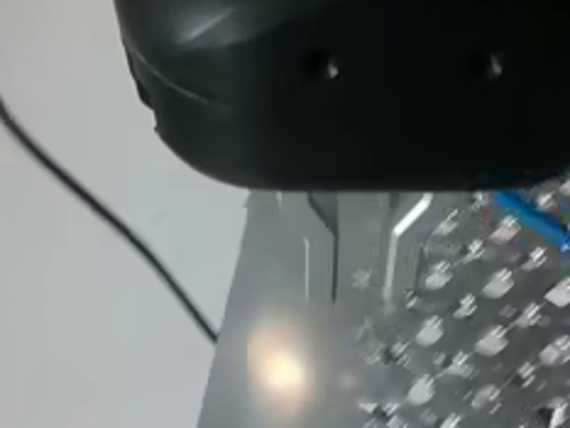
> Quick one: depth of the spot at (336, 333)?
25.1 cm
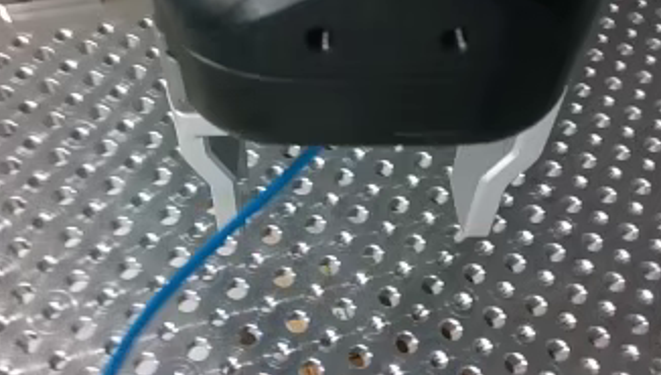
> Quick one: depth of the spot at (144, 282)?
24.5 cm
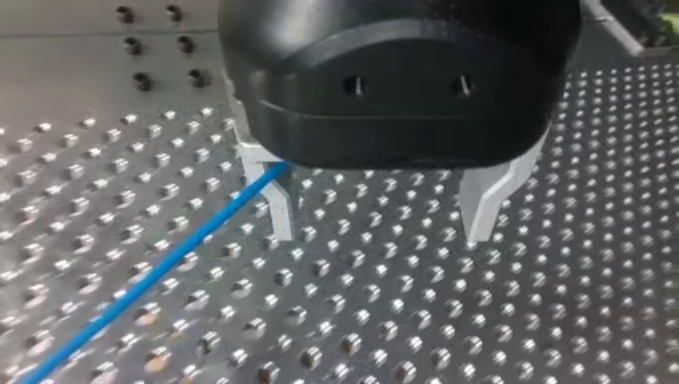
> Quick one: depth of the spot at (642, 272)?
30.2 cm
